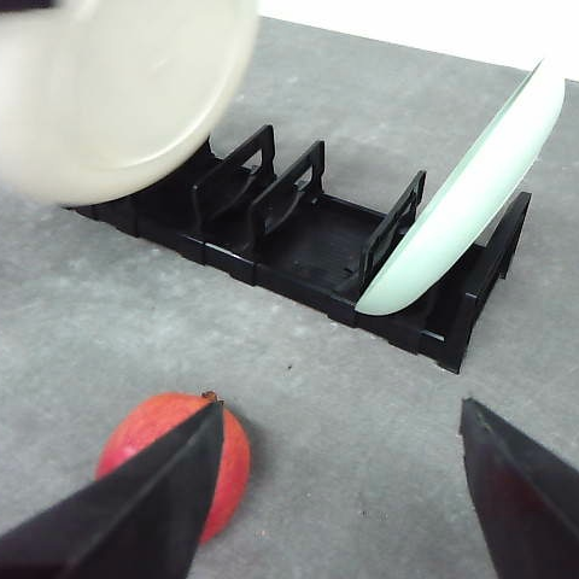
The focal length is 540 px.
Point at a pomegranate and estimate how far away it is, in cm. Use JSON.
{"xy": [168, 409], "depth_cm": 28.3}
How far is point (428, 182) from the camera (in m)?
0.531
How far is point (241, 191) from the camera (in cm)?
48.2
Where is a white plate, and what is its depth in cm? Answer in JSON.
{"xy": [490, 171], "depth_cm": 26.8}
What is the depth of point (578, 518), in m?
0.077
